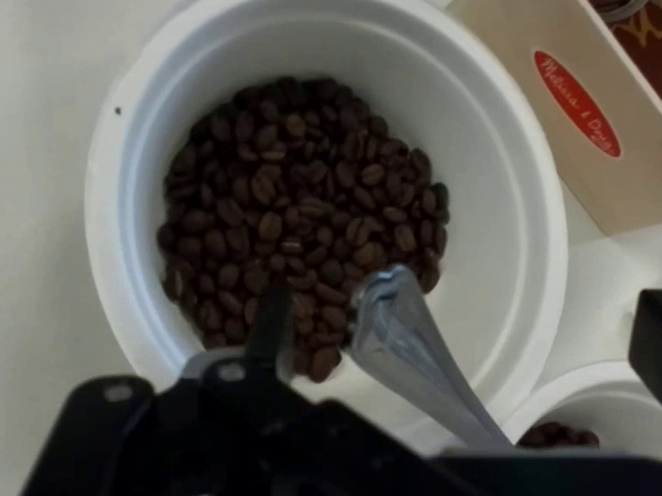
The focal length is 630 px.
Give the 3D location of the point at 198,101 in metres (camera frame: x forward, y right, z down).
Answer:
(0.204, -0.043, -0.047)

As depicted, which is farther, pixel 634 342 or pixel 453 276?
pixel 453 276

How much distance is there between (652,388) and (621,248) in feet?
0.542

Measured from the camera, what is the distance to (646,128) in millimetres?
245

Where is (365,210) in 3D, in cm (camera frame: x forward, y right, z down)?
(23.3, 1.3, -1.4)

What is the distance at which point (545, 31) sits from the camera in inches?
9.78

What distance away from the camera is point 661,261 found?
306 millimetres

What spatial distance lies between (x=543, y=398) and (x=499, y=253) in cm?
5.3

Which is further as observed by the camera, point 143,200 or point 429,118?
point 429,118

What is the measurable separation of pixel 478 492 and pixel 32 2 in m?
0.218

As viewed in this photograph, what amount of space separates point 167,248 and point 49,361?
5.0cm

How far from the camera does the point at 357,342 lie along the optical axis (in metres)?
0.140

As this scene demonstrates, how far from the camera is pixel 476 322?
22.2cm

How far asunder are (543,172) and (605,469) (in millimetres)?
141

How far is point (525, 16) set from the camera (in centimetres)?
25.1

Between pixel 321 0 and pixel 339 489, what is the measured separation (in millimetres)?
158

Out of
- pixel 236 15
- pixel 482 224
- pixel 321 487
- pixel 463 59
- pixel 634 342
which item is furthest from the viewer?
pixel 482 224

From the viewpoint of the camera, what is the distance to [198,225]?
0.207 meters

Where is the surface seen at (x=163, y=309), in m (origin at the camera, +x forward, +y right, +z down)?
(0.188, -0.049, 0.018)

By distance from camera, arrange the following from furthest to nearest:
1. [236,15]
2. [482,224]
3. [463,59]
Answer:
[482,224]
[463,59]
[236,15]

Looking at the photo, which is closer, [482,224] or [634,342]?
[634,342]

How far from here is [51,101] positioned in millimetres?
215

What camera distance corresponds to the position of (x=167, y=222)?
209mm
